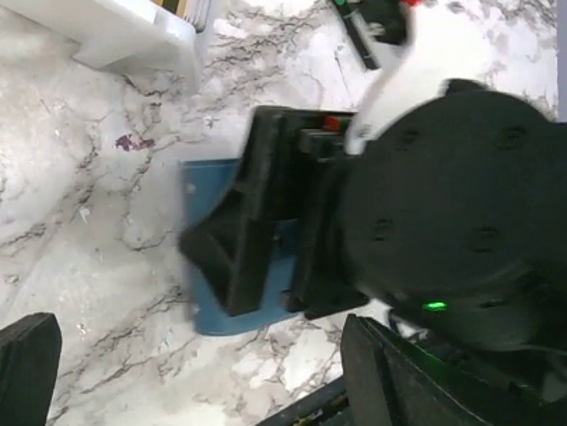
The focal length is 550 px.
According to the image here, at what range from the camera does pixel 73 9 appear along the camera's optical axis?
0.783 feet

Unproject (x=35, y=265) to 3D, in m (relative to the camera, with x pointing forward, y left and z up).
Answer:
(0.274, 0.130, -0.027)

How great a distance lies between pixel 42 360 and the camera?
0.13 meters

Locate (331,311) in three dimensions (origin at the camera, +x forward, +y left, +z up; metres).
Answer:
(0.278, -0.024, -0.050)

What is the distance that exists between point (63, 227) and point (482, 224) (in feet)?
0.73

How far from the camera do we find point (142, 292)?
31.9 centimetres

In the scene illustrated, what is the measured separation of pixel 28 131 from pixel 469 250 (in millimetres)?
226

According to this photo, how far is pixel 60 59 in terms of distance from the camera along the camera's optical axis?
28.3cm

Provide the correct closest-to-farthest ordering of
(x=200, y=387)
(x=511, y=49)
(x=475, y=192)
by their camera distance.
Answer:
(x=475, y=192), (x=200, y=387), (x=511, y=49)

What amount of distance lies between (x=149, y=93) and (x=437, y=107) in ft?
0.67

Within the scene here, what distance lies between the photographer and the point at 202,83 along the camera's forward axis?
0.35m

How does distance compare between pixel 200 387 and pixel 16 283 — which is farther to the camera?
pixel 200 387

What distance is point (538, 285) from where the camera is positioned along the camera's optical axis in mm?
141

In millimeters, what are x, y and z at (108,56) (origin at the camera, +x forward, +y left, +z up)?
(276, 88, 79)

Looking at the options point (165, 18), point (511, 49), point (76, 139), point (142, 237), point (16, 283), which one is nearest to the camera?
point (165, 18)

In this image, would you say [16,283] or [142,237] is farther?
[142,237]

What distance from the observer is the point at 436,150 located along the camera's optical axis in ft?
0.50

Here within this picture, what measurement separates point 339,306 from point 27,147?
0.18m

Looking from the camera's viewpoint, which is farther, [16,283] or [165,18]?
[16,283]

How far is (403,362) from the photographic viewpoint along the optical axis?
0.11 metres

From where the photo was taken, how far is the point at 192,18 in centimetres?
27.2

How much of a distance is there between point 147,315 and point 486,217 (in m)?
0.23

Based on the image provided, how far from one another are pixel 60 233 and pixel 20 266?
2.8 centimetres
